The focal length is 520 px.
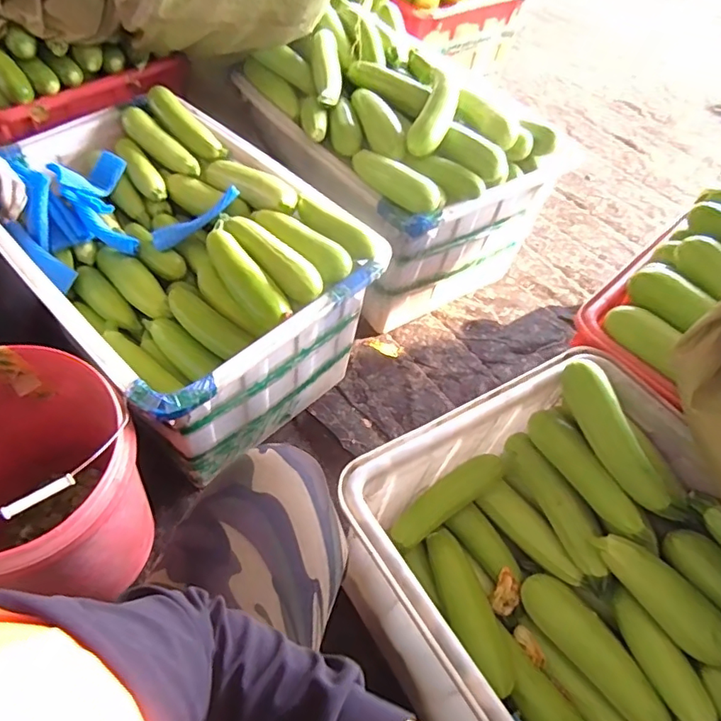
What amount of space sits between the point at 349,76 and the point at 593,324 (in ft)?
2.45

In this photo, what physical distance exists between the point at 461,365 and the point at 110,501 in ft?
2.73

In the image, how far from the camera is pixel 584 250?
1560 millimetres

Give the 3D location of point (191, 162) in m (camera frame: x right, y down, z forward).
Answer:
(-0.334, -0.381, 1.012)

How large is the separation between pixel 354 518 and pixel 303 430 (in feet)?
1.54

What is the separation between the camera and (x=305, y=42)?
1181 mm

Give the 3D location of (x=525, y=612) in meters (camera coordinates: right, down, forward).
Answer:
(0.242, 0.380, 0.796)

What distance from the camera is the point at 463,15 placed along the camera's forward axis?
1.62 metres

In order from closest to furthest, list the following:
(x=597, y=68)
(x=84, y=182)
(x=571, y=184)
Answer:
(x=84, y=182) < (x=571, y=184) < (x=597, y=68)

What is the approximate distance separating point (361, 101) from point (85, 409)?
817 mm

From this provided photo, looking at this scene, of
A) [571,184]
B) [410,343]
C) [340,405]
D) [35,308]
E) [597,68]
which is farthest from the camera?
[597,68]

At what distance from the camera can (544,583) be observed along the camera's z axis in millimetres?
791

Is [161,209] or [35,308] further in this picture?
[161,209]

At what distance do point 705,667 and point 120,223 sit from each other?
1.17 meters

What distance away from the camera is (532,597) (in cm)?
79.4

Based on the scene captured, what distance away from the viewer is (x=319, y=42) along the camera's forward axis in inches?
45.88

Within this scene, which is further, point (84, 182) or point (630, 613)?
point (84, 182)

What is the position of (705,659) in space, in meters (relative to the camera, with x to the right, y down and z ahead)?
(0.430, 0.381, 0.693)

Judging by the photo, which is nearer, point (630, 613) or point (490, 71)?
point (630, 613)

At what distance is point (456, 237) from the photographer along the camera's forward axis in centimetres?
111.1

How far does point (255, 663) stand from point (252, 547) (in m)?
0.17

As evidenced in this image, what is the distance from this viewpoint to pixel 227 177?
100.5 centimetres

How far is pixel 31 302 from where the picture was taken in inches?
32.67
